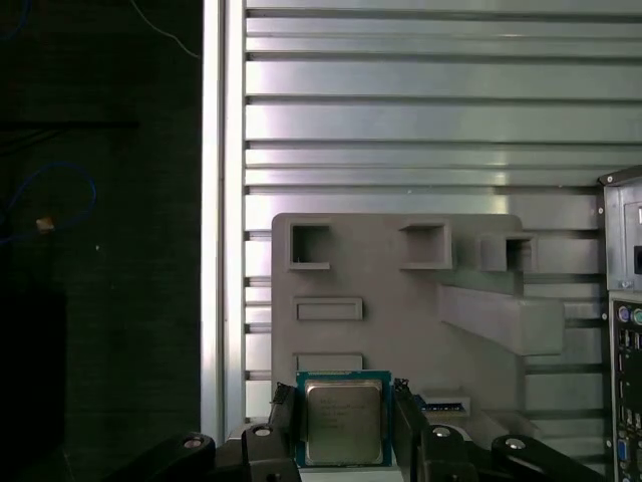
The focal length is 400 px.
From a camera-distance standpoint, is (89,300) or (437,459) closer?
(437,459)

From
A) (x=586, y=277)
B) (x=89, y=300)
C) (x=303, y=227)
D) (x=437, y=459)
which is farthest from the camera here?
(x=89, y=300)

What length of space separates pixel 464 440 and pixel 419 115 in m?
0.301

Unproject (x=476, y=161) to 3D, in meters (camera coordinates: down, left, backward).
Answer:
(-0.076, -0.140, -0.354)

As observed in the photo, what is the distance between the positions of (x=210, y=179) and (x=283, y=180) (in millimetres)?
64

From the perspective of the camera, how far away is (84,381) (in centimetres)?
115.8

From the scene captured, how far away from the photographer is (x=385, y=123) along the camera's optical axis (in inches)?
13.88

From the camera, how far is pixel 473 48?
359mm

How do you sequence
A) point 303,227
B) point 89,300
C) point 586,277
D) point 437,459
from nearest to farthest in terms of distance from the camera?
point 437,459
point 303,227
point 586,277
point 89,300

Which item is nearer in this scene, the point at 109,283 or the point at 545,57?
the point at 545,57

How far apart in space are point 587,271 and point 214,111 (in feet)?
1.187

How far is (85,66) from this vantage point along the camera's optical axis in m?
1.204

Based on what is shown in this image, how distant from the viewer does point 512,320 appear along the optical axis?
20.6cm

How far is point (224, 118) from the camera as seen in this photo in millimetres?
352

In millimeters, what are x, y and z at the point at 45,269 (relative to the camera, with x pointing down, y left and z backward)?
(70, 824, -1173)

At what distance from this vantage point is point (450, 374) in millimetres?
339

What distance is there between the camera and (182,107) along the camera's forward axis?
120.8 centimetres

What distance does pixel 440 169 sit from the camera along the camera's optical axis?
353mm

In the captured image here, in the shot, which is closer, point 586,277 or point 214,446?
point 214,446

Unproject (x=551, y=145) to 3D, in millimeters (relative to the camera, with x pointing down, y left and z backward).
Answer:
(-92, -209, -357)

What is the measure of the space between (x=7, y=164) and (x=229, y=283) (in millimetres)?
1231

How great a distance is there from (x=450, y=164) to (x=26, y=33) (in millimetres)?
1447

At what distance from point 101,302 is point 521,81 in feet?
3.973
